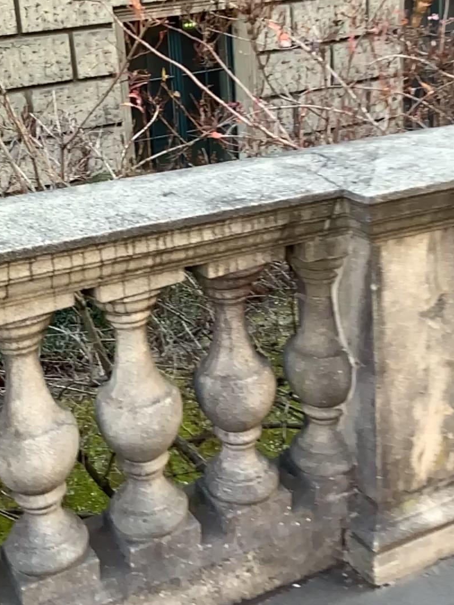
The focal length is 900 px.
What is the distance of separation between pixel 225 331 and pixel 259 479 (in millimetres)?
413

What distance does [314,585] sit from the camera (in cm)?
235

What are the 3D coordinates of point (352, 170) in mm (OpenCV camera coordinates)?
(282, -297, 2012)

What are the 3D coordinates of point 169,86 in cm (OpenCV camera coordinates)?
(-17, -67, 272)

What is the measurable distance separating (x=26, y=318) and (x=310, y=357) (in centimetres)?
78

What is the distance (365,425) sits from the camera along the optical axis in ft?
7.43

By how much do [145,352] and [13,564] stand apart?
535 millimetres

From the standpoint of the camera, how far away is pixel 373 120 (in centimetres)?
231

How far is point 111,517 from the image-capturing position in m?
2.17

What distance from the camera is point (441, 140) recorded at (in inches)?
88.0

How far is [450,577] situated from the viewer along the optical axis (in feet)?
7.77

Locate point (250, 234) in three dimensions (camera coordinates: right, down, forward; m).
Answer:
(0.05, -0.15, 1.91)

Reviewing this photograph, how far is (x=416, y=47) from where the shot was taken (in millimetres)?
2458

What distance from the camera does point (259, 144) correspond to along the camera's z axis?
7.95 ft

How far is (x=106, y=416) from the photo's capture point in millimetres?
2026

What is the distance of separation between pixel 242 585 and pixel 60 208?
3.48ft
